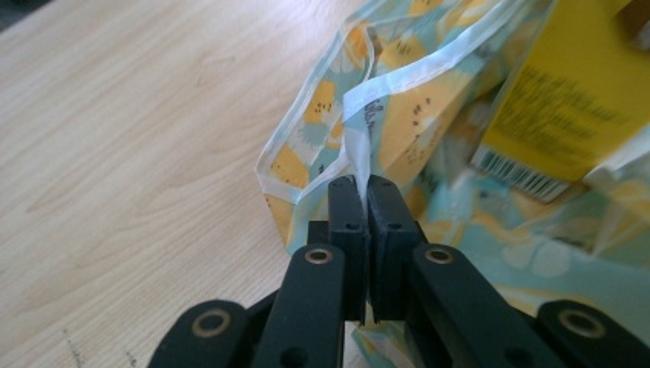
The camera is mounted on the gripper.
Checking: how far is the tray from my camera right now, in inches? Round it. No tray in this image.
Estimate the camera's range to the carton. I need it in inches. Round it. 4 inches.
